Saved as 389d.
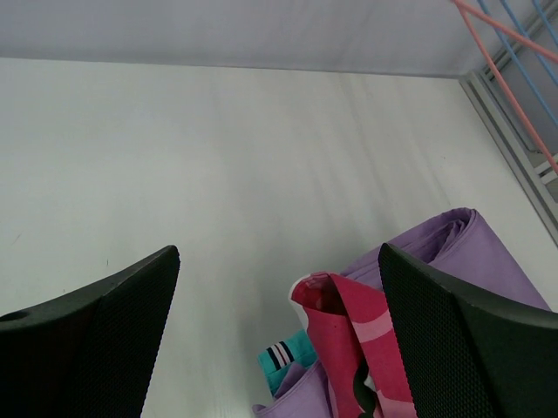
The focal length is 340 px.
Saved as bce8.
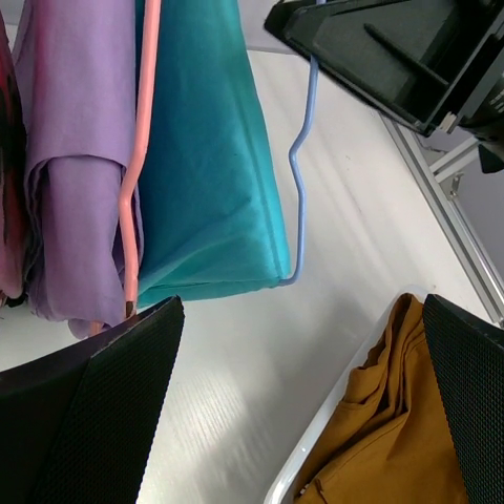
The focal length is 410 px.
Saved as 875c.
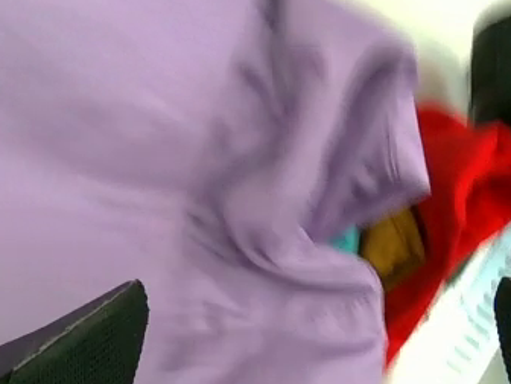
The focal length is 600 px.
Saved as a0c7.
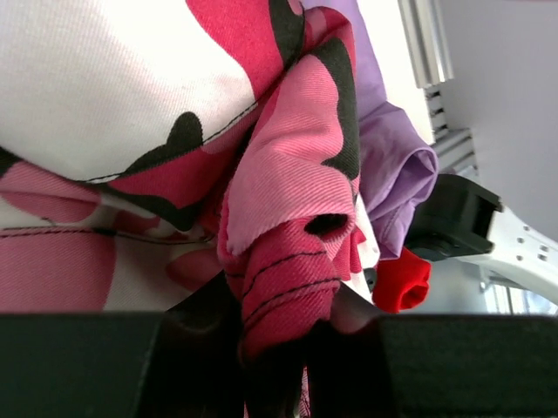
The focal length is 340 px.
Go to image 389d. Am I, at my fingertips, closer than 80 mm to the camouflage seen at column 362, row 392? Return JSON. {"value": false}
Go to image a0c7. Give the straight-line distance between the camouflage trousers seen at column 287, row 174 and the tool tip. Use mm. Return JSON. {"value_mm": 73}
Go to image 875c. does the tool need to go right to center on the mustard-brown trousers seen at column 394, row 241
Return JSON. {"value": true}
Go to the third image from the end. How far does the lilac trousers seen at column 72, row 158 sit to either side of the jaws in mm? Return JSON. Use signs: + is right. {"right_mm": -100}
